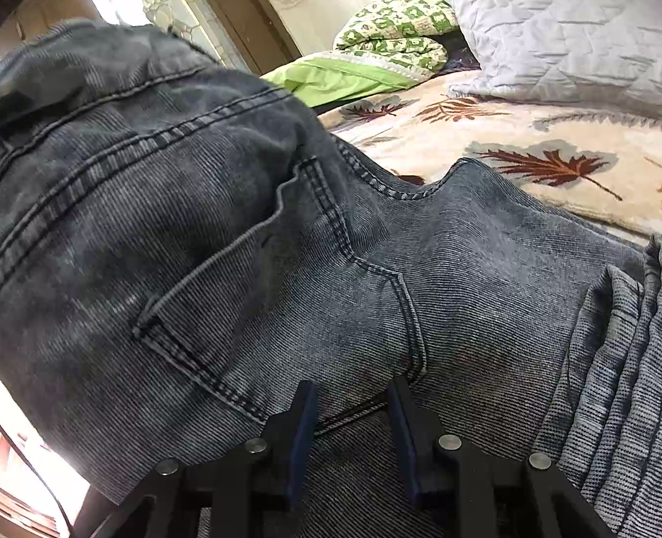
- I need to know which of the leaf-patterned blanket near (564, 158) and the grey-blue jeans near (443, 267) is farther from the camera.
= leaf-patterned blanket
- From the camera's viewpoint, is the spot at (446, 158) closer in than the spot at (108, 426)? (yes/no)
= No
- between the spot at (263, 281) and the spot at (493, 376) which is further from camera
= spot at (263, 281)
- I need to know which is nearer the camera, the spot at (154, 369) or the spot at (355, 139).
= spot at (154, 369)
- depth from camera for the spot at (517, 112)
In inches, please.
= 11.9
- how far the grey-blue jeans near (443, 267) from the spot at (446, 158)
In inches, please.
= 6.9
